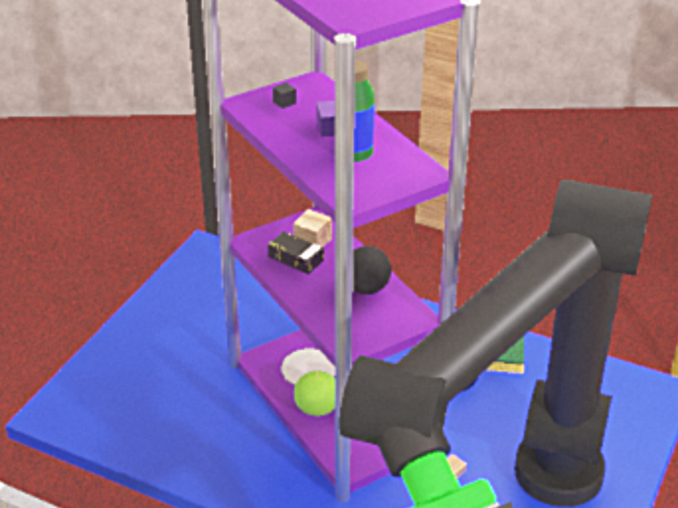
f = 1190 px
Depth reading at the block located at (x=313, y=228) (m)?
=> 1.68 m
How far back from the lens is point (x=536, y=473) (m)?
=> 1.66 m
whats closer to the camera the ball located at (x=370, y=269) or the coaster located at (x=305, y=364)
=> the ball
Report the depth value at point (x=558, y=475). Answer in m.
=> 1.65 m
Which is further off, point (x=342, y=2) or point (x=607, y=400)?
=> point (x=607, y=400)
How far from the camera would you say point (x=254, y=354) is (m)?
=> 1.87 m
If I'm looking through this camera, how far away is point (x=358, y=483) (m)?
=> 1.67 m
